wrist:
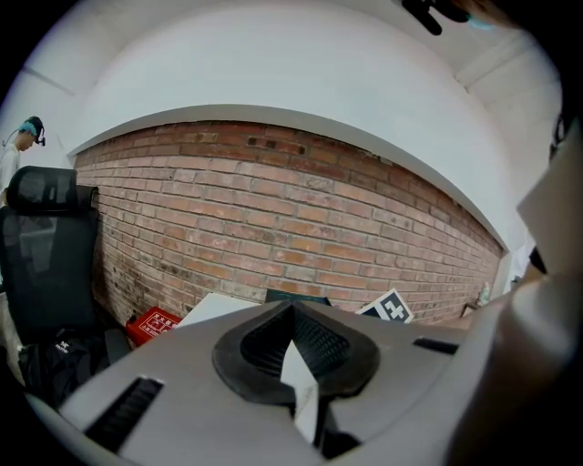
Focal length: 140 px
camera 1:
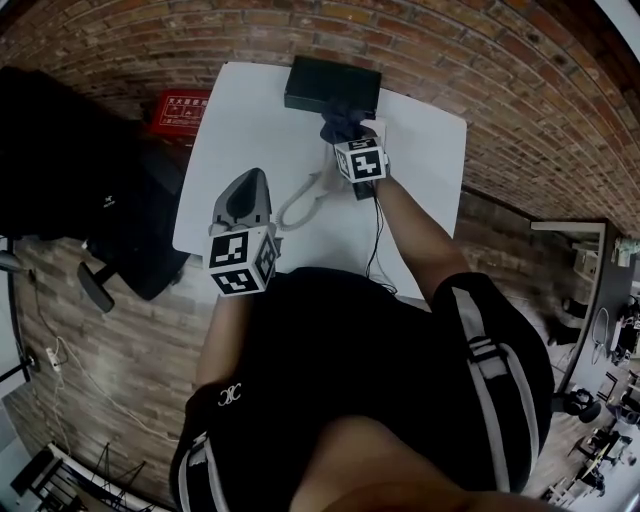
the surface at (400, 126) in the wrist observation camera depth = 345 mm
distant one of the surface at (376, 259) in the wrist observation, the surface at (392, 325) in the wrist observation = the surface at (376, 259) in the wrist observation
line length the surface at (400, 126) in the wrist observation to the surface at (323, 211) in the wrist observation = 441 mm
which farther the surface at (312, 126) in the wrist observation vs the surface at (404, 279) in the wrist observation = the surface at (404, 279) in the wrist observation
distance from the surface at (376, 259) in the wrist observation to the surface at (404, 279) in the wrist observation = 226 mm
